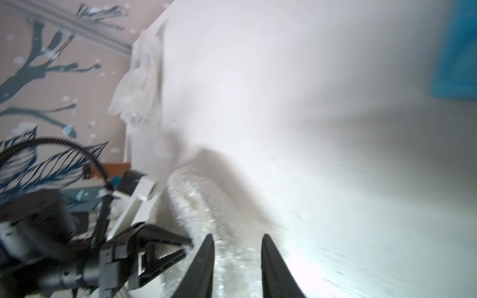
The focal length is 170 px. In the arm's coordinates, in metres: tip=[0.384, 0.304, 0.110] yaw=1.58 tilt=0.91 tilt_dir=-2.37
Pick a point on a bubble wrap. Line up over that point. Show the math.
Bubble wrap: at (194, 210)
Spot straight below the gripper: (301, 213)
Offset right in the picture: about -0.120 m
Offset up in the picture: about -0.007 m
Picture right, in the arm's axes = (cos(yaw), sin(yaw)) = (cos(1.58), sin(1.58)) = (-0.009, 1.000)
Picture up, in the arm's axes = (-sin(yaw), cos(yaw)) = (-1.000, -0.009)
Move = offset right * picture right + offset up * picture up = -0.120 * (-0.009, 1.000) + (-0.007) * (-1.000, -0.009) = (0.008, -0.120) m
New position = tip + move = (0.384, 0.304) + (0.008, -0.120) = (0.392, 0.184) m
Distance to move = sqrt(0.008^2 + (-0.120)^2) = 0.120 m
Lined up before the move (within 0.02 m)? 0.120 >= 0.02, so no
